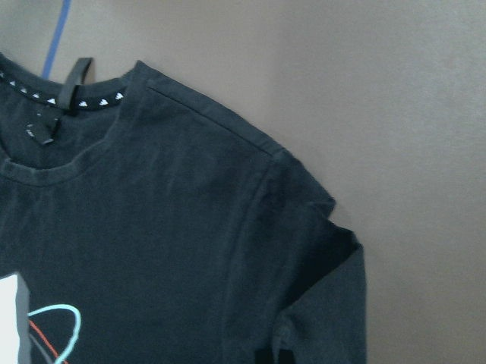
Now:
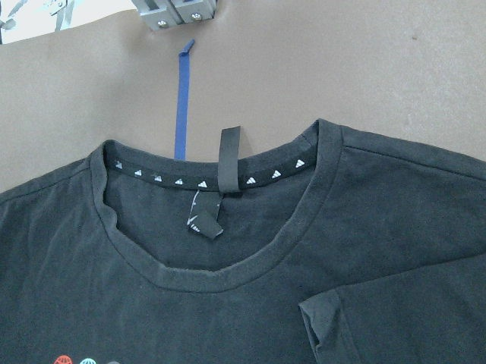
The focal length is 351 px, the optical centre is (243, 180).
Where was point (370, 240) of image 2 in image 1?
[148, 167]
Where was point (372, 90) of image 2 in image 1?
[193, 43]
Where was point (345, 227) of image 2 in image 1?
[135, 154]
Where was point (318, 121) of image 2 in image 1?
[137, 63]
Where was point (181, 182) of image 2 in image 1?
[37, 96]
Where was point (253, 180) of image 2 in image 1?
[84, 104]
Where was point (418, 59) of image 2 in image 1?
[236, 21]
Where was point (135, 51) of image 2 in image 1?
out of view
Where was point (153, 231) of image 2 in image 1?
[9, 132]
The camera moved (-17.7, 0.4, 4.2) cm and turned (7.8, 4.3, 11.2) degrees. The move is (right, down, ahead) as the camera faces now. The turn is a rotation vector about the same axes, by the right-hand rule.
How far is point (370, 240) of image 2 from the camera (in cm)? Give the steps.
In image 1: (148, 167)
Lens distortion: small
Without the rotation = (148, 167) rotated by (-7.8, -4.3, -11.2) degrees = (122, 237)
Parallax in x = 122 - 370 = -248 px
Pixels from centre = 122 - 243 = -121 px
Depth = (focal length * move right - pixels from centre * move ahead) / parallax = (351 * (-17.7) - (-121) * 4.2) / (-248) = (-6212.7 - (-508.2)) / (-248) = -5704.5 / (-248) = 23.0 cm
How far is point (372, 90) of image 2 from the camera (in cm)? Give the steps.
In image 1: (193, 43)
Lens distortion: small
Without the rotation = (193, 43) rotated by (-7.8, -4.3, -11.2) degrees = (148, 108)
Parallax in x = 148 - 372 = -224 px
Pixels from centre = 148 - 243 = -95 px
Depth = (focal length * move right - pixels from centre * move ahead) / parallax = (351 * (-17.7) - (-95) * 4.2) / (-224) = (-6212.7 - (-399)) / (-224) = -5813.7 / (-224) = 26.0 cm
